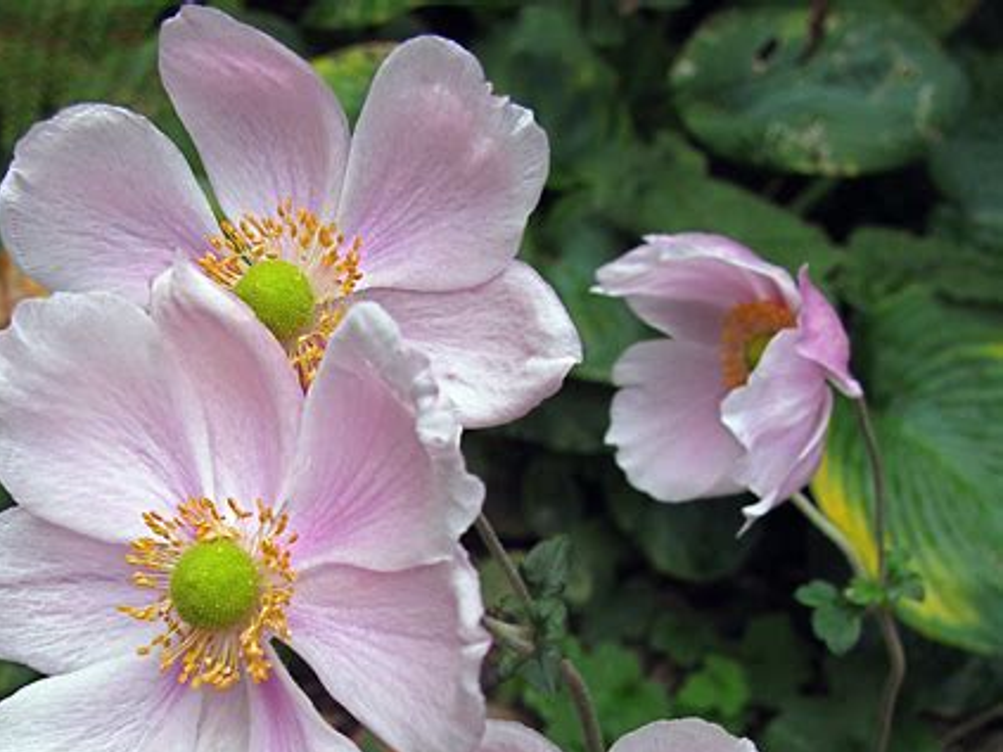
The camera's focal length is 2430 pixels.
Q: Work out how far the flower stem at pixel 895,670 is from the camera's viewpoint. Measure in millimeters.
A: 332 millimeters
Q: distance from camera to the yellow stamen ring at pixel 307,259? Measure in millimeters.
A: 289 millimeters
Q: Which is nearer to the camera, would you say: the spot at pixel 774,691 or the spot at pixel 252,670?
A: The spot at pixel 252,670
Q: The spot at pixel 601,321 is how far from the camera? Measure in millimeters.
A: 450 millimeters
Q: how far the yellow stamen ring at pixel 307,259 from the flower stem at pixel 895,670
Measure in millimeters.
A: 102 millimeters
